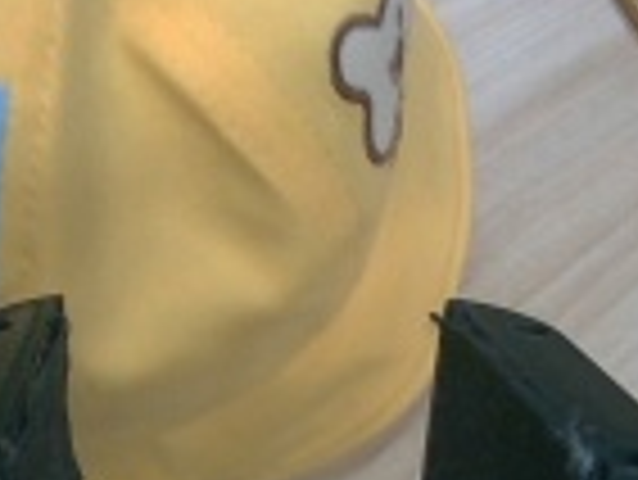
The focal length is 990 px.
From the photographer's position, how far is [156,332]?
0.178 m

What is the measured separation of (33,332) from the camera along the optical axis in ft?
0.316

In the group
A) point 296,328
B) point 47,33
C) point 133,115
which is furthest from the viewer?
point 296,328

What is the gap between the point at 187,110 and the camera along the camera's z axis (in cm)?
17.6

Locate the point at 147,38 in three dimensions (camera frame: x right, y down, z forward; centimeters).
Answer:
(-3.1, -3.5, 17.4)

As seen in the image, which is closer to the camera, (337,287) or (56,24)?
(56,24)

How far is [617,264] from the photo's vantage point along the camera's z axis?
0.914ft

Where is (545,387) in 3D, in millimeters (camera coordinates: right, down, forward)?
(19, 13, 89)

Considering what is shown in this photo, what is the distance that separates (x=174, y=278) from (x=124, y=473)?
6.2 centimetres

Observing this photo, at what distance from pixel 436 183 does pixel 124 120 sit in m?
0.114

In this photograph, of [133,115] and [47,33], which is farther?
[133,115]

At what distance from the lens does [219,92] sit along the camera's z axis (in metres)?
0.176

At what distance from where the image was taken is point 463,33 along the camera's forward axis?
303mm

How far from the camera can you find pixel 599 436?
0.080 metres

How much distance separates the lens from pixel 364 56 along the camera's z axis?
0.192 meters

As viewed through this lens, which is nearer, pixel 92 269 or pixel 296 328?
pixel 92 269

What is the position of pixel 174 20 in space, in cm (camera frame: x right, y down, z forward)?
(-2.6, -3.8, 17.6)

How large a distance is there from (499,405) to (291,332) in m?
0.117

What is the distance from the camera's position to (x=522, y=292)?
27.4 centimetres

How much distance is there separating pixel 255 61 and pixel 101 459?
0.092m

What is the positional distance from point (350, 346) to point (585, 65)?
0.391ft

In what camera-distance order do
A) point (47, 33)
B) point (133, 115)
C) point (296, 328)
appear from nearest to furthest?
point (47, 33)
point (133, 115)
point (296, 328)

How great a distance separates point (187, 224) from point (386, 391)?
8.6 cm
